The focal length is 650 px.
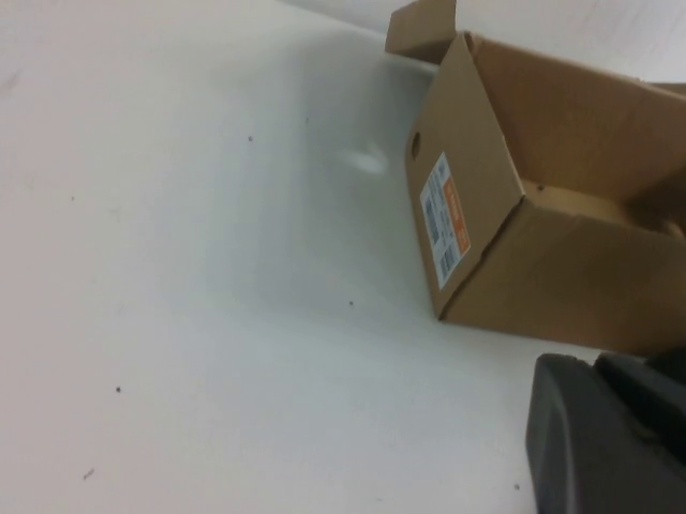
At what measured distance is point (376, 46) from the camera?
74.5 centimetres

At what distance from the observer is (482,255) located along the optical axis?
16.68 inches

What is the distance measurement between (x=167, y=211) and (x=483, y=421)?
262 mm

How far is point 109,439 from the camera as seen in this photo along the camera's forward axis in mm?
342

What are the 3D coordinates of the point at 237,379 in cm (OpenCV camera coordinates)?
(-6.1, 6.5, 38.9)

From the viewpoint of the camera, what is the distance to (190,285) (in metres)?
0.426

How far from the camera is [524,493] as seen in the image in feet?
1.318

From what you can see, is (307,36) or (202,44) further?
(307,36)

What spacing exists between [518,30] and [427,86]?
164 mm

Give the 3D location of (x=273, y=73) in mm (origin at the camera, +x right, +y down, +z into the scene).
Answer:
(-64, -193, 635)

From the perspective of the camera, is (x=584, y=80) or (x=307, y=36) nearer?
(x=584, y=80)

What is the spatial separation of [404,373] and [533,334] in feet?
0.390

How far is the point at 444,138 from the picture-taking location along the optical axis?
0.516 meters

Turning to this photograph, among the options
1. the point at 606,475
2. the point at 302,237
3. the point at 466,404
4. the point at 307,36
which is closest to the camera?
the point at 606,475

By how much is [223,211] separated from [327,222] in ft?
0.270

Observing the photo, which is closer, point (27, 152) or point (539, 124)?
point (27, 152)

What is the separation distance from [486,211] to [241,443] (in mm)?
213

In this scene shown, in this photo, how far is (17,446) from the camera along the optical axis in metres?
0.325

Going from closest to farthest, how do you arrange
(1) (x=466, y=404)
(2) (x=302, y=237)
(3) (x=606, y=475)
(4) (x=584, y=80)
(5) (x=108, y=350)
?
(3) (x=606, y=475) → (5) (x=108, y=350) → (1) (x=466, y=404) → (2) (x=302, y=237) → (4) (x=584, y=80)

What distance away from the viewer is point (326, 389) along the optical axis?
40.5cm

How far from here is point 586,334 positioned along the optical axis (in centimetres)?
49.4

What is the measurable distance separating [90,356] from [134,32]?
359 millimetres

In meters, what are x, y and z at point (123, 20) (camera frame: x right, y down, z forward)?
(-0.201, -0.234, 0.612)
